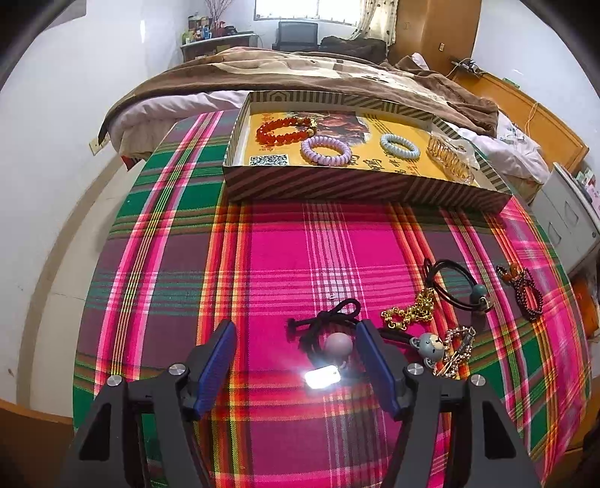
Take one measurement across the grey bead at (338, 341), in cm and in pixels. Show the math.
True size ≈ 1.3 cm
Endpoints: (335, 357), (341, 332)
Apparent size = sqrt((341 - 335)^2 + (357 - 332)^2) = 26 px
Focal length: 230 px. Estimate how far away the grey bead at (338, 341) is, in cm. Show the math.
Distance = focal length * true size / apparent size = 230 * 1.3 / 26 = 11.5 cm
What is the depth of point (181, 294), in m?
0.133
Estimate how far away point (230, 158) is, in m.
0.173
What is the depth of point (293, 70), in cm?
71.5
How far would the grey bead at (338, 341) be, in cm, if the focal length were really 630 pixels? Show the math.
Distance = focal length * true size / apparent size = 630 * 1.3 / 26 = 31.5 cm
